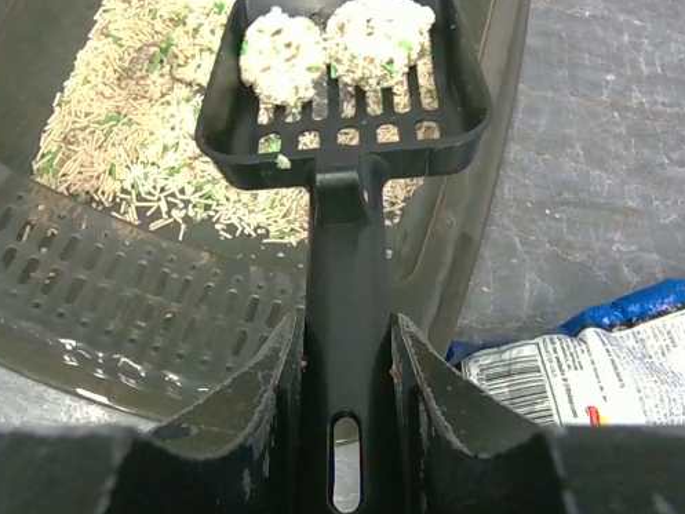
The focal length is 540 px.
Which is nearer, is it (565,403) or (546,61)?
(565,403)

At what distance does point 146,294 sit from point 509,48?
8.94 inches

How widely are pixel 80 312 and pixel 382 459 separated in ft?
0.517

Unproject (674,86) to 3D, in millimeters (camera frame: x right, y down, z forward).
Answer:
(257, -132, 408)

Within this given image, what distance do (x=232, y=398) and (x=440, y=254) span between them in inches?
6.39

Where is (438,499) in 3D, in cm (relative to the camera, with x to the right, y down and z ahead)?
(1.2, 3.0, 6.6)

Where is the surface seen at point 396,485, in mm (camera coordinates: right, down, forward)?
(11, 48, 111)

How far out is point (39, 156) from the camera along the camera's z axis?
1.007ft

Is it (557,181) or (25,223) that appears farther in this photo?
(557,181)

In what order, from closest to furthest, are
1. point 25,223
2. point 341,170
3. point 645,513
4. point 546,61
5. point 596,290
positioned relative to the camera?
point 645,513 → point 341,170 → point 25,223 → point 596,290 → point 546,61

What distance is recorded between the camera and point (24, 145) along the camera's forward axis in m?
0.298

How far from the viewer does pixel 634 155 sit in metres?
0.380

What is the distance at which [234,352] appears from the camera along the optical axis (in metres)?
0.224

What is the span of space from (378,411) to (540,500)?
0.264ft

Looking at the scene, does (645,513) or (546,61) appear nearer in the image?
(645,513)

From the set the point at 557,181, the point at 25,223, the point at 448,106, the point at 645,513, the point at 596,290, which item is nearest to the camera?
the point at 645,513

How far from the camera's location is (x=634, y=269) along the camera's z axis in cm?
35.1

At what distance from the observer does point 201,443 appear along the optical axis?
7.0 cm

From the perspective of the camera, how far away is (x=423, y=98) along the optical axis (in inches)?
8.56

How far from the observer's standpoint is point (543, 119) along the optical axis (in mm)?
378

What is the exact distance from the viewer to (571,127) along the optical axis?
0.379 m

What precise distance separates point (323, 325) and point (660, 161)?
355mm

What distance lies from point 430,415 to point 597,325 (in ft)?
0.750
